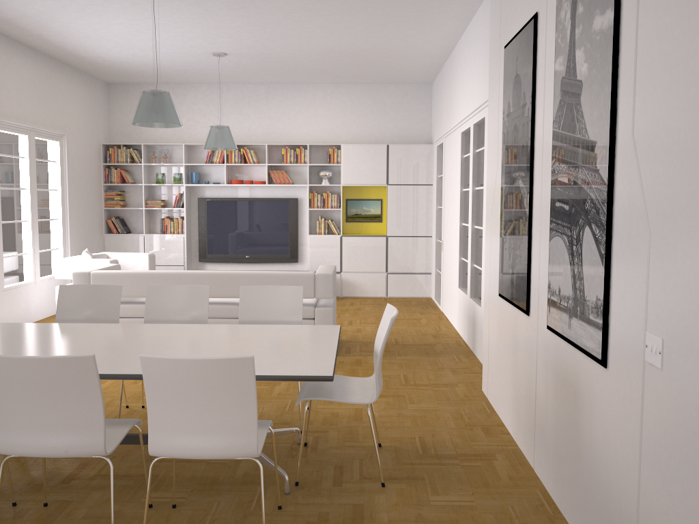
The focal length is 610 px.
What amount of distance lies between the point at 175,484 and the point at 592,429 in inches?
79.8

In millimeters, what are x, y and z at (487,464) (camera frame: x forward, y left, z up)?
(3610, -820, -1283)

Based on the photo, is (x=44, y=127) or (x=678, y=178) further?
(x=44, y=127)

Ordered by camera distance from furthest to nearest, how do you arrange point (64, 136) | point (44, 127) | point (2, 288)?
1. point (64, 136)
2. point (44, 127)
3. point (2, 288)

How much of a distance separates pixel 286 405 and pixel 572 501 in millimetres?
2327

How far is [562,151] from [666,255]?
111 centimetres

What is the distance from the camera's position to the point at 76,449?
2.58m

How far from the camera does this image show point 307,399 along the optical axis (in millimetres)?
3320

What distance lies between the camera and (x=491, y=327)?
4674mm

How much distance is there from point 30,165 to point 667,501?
25.8ft

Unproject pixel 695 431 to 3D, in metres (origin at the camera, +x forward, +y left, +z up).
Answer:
(1.84, -1.05, -0.55)

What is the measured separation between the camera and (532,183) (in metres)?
3.57

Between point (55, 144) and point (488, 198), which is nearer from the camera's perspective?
point (488, 198)

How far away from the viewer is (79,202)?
9017 mm

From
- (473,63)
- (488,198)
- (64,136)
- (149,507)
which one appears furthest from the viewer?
(64,136)

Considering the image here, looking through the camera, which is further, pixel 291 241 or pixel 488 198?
pixel 291 241

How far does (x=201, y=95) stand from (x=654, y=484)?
932 cm

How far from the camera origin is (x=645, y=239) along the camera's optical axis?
7.12 feet

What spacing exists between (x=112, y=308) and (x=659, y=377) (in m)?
3.73

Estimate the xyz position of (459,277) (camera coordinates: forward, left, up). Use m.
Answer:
(7.26, -1.32, -0.34)

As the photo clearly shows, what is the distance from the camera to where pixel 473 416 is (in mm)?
4414

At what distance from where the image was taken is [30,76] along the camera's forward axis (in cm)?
766

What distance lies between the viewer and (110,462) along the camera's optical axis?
2660 millimetres
